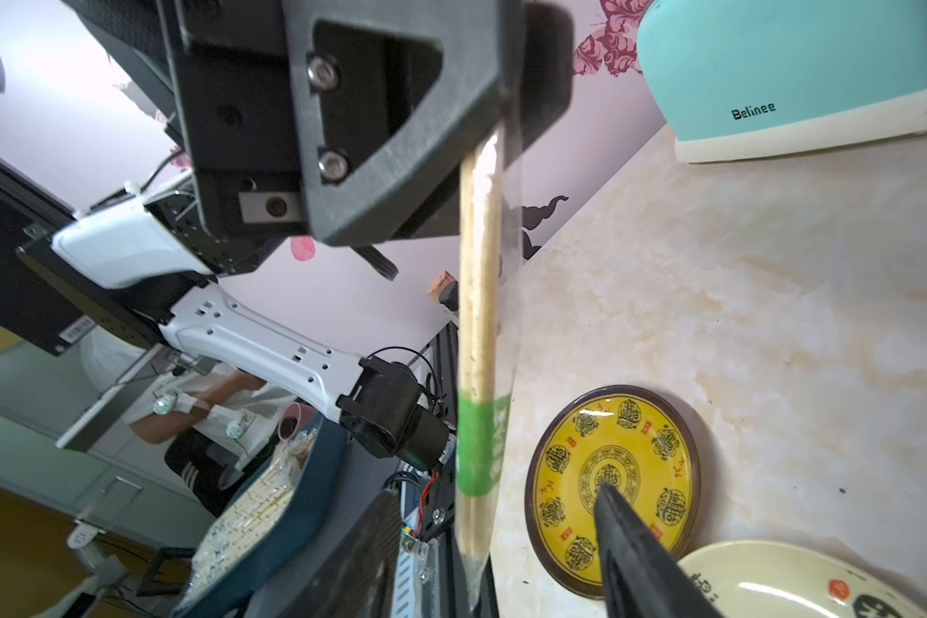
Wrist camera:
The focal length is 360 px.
Q: Is the yellow plate at column 619, row 438 rightward of where the gripper currently is? Return a boolean.
A: true
Q: In 3D, how far are the fingertips from the cream plate at column 778, row 588?
A: approx. 7.5 in
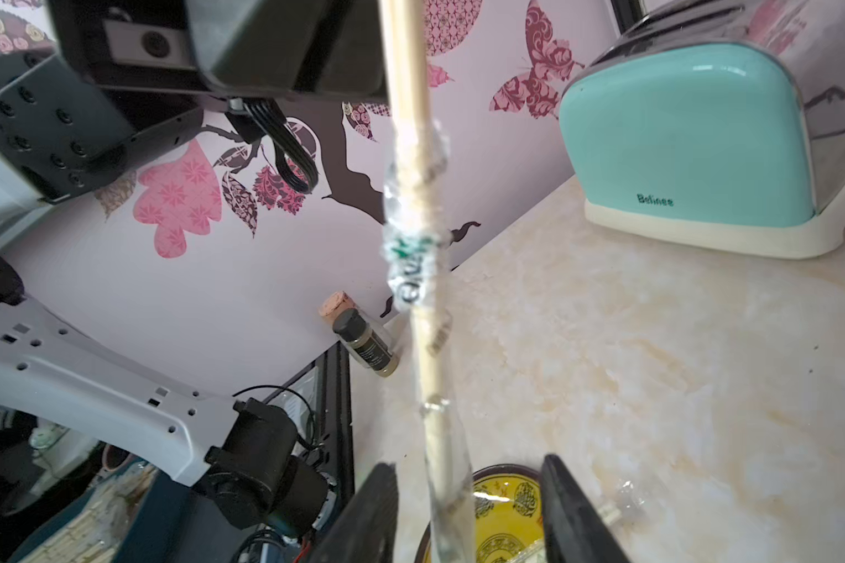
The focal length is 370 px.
Q: Is the yellow plate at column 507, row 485 rightward of where the gripper currently is? Return a boolean.
A: true
Q: In 3D, how far are the fingertips from the small bottle at column 353, row 329?
A: approx. 17.6 in
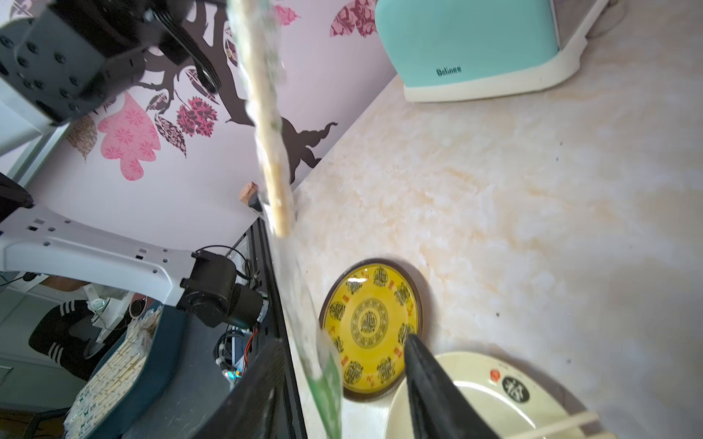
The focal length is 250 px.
Q: Is the cream plate at column 513, row 404 rightward of where the gripper currently is? Return a boolean.
A: true
Q: In 3D, how far are the fingertips from the yellow plate at column 372, row 308?
A: approx. 9.1 in
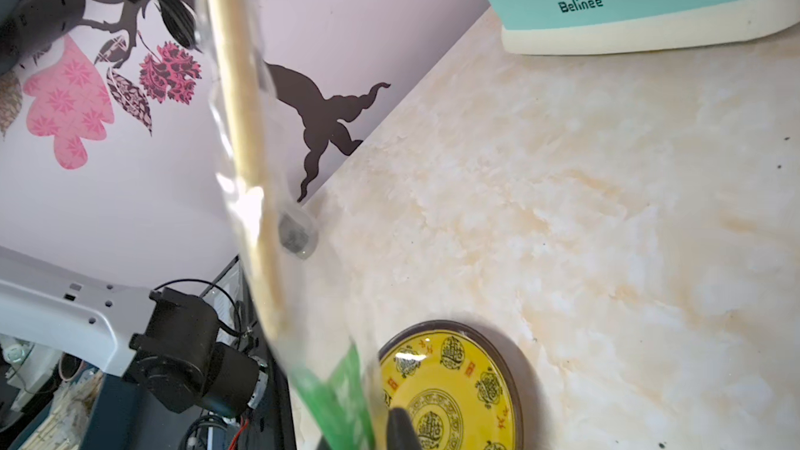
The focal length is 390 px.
Q: Is the yellow plate at column 446, row 376 rightward of where the gripper currently is? Return a boolean.
A: true
